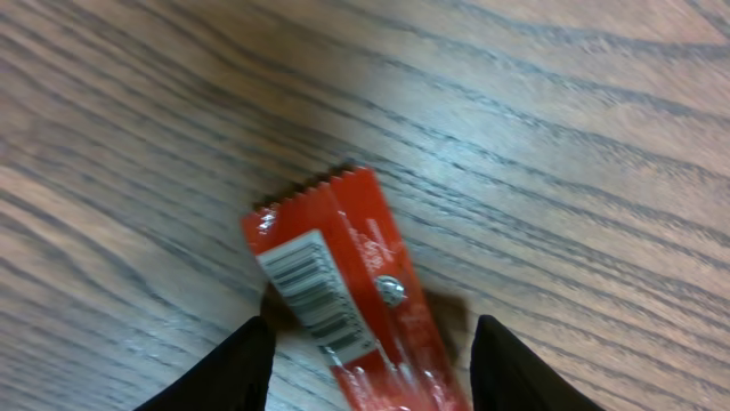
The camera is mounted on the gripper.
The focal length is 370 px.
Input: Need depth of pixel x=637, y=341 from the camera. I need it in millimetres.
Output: 111 mm.
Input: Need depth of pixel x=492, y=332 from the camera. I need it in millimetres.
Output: 80 mm.
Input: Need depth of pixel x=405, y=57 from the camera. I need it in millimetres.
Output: 90 mm.
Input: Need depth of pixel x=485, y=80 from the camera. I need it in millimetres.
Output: 93 mm.
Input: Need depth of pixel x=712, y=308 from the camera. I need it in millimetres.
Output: 112 mm.
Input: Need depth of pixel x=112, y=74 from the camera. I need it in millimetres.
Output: 84 mm.
